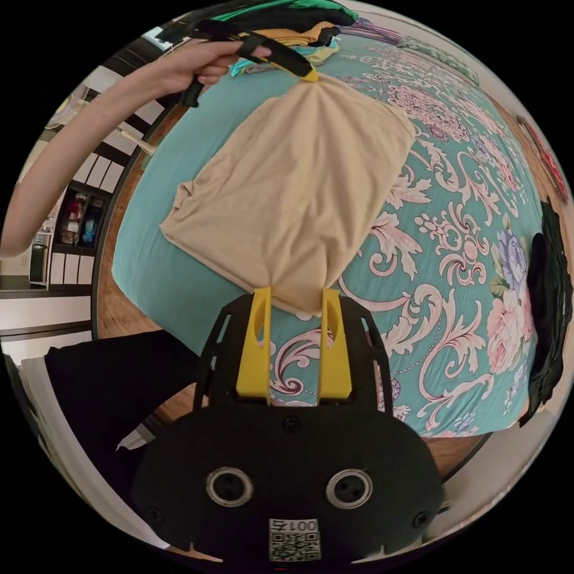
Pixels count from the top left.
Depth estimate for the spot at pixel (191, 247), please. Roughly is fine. 201 millimetres.
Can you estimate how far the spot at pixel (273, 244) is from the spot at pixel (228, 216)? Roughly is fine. 73 millimetres.
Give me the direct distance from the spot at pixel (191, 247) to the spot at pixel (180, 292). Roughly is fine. 66 millimetres.
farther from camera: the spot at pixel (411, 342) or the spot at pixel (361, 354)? The spot at pixel (411, 342).
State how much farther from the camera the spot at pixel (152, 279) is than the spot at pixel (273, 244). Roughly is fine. 57 millimetres.
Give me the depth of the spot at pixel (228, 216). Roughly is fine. 186 millimetres.
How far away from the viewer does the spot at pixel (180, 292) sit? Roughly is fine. 214 millimetres.
